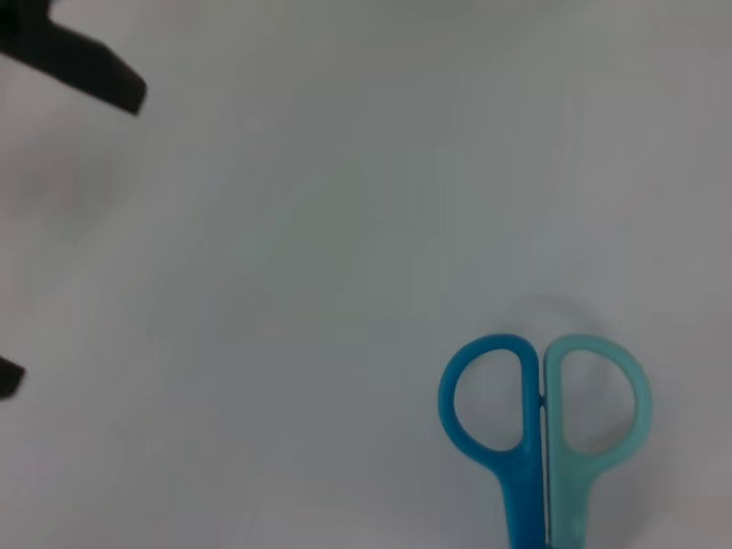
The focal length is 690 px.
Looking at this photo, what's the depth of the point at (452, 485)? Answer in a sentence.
The point at (452, 485) sits about 0.203 m away.

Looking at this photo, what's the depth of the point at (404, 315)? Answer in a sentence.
Its depth is about 0.211 m.

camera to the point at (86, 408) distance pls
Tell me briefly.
0.233 m or so.

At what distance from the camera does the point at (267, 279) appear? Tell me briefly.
Estimated at 0.222 m.

